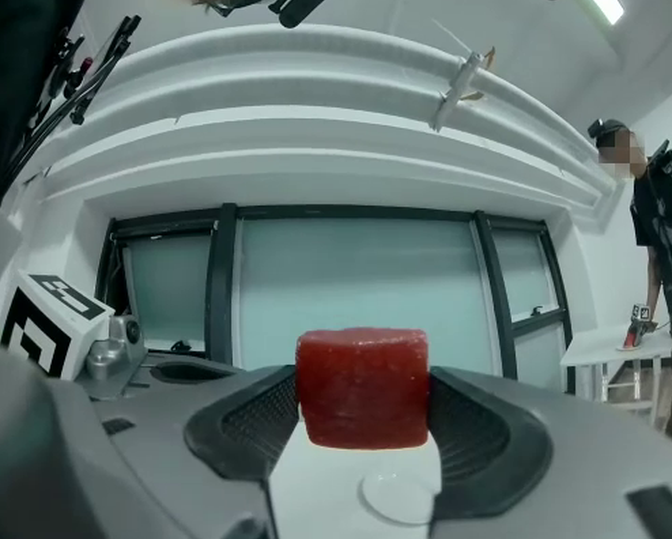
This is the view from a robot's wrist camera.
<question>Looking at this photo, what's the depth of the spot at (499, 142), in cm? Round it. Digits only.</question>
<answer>84</answer>
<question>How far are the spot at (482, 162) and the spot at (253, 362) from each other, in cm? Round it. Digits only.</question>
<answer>177</answer>
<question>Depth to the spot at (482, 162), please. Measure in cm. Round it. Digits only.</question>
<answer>103</answer>
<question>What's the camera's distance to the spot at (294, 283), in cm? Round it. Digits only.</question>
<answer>109</answer>
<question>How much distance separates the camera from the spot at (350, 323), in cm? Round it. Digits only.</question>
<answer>107</answer>
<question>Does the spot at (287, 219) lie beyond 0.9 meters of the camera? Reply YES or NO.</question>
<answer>YES</answer>
